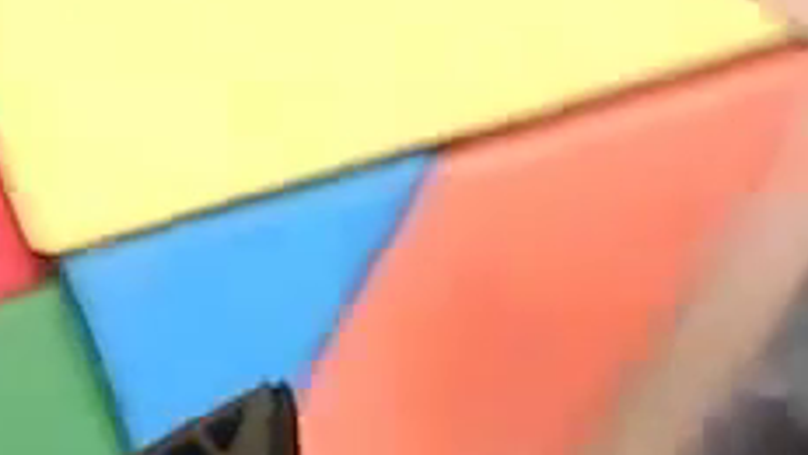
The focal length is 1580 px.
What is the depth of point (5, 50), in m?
0.15
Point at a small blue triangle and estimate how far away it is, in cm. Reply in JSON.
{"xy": [211, 306], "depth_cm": 15.8}
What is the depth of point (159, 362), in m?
0.16
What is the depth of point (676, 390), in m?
0.16
